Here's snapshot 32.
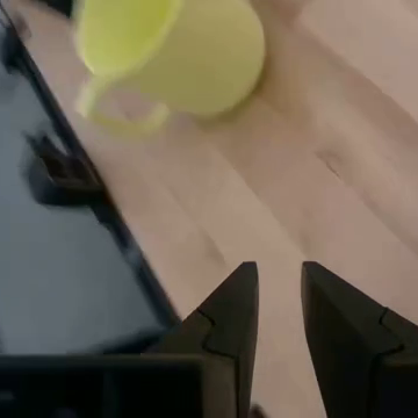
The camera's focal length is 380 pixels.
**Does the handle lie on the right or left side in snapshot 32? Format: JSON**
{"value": "left"}

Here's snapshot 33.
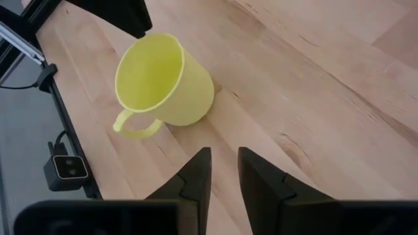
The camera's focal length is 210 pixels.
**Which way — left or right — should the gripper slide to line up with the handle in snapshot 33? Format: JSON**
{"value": "left"}

